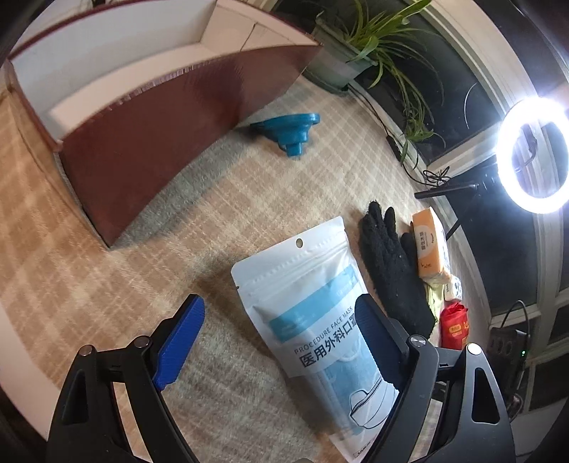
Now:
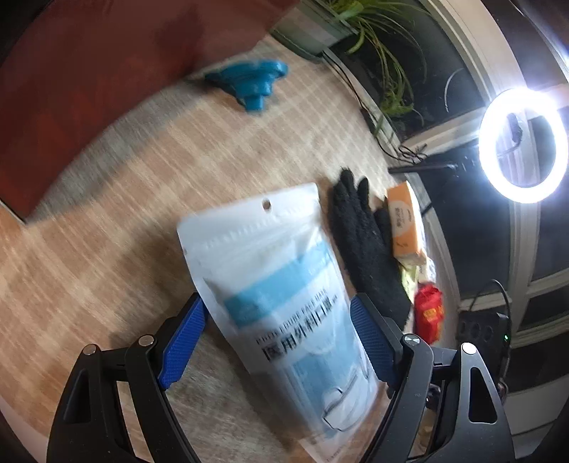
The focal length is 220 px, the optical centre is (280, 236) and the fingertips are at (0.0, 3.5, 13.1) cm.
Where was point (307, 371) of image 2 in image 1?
[336, 375]
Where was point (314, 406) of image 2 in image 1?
[342, 405]
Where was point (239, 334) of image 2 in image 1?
[281, 347]
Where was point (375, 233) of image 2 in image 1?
[401, 256]
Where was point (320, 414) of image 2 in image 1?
[348, 412]
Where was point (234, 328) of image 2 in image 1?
[277, 342]
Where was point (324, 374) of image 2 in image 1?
[351, 378]
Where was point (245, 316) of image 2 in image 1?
[286, 332]
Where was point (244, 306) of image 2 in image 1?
[285, 324]
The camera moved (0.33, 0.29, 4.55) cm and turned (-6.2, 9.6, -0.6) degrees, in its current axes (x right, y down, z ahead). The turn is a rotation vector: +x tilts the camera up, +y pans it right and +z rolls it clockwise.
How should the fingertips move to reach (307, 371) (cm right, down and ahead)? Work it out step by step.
Match in image 1: (336, 375)
Lens distortion: too large to triangulate
Depth ~ 14.0 cm
Right of the camera ~ 2.0 cm
Down from the camera ~ 10.0 cm
Offset = (right, down, depth) - fingertips = (2.0, 10.0, 14.0) - (0.0, 3.5, 13.1) = (2.0, 6.5, 0.9) cm
Is that point where the fingertips would close? no
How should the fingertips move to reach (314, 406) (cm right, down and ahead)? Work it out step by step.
Match in image 1: (342, 405)
Lens distortion: too large to triangulate
Depth ~ 13.6 cm
Right of the camera ~ 2.8 cm
Down from the camera ~ 13.7 cm
Offset = (right, down, depth) - fingertips = (2.8, 13.7, 13.6) - (0.0, 3.5, 13.1) = (2.8, 10.2, 0.5) cm
Is that point where the fingertips would close? no
